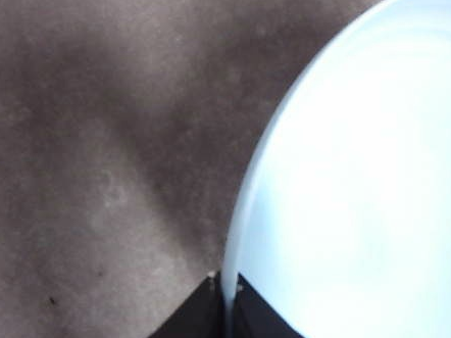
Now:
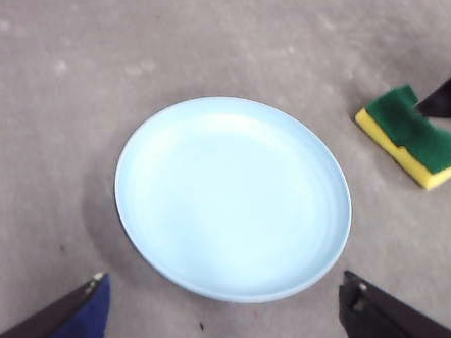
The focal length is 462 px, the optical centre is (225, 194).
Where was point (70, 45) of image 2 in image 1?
out of view
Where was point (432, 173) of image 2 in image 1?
out of view
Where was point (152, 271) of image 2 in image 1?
hidden
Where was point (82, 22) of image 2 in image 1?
out of view
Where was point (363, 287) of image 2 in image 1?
on the gripper
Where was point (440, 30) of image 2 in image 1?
out of view
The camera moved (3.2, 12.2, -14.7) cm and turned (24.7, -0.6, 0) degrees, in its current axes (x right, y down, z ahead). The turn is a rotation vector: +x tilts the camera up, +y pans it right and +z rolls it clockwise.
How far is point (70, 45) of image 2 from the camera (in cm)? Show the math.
Match in image 1: out of view, so can't triangulate
Estimated depth ≈ 48.5 cm
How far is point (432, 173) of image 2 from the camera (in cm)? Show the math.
Match in image 1: out of view, so can't triangulate
Estimated depth ≈ 43.5 cm
